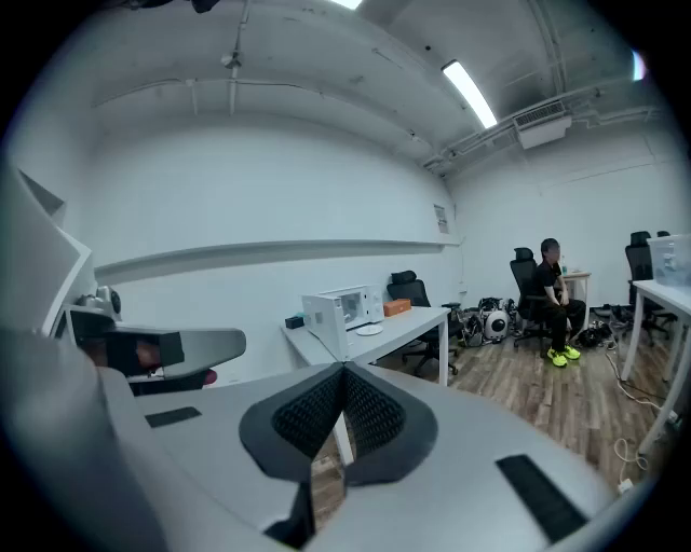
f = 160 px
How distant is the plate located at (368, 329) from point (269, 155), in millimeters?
1762 millimeters

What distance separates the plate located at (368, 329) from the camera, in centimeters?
90.5 centimeters

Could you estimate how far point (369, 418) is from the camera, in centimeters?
7.4 centimeters

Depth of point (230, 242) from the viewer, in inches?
43.5 inches

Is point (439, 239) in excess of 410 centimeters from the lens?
no

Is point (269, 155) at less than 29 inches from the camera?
no

